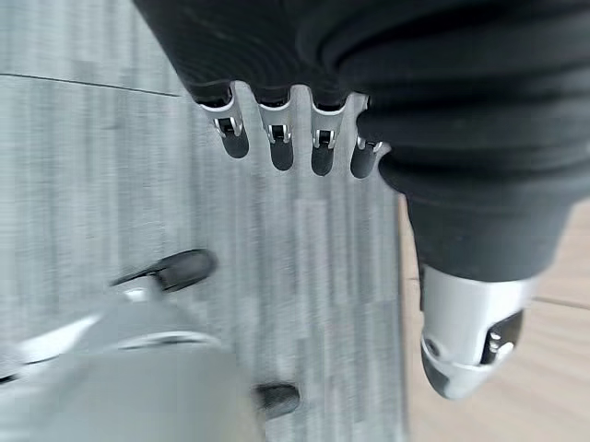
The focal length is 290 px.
Please determine how far apart the surface at [240, 36] and the surface at [148, 280] are. -> 55.9 cm
For this image, determine the depth of the surface at [524, 411]. -> 47.9 cm
In the actual world, the surface at [458, 253] is how far from the surface at [70, 282]? -> 63.5 cm
depth check: the surface at [458, 253] vs the surface at [70, 282], which is farther -> The surface at [70, 282]
How far into the scene is the surface at [412, 328], counting from the camera? -> 73.2 cm
Find the distance between the surface at [412, 328] and the surface at [524, 411]. -> 27.4 cm
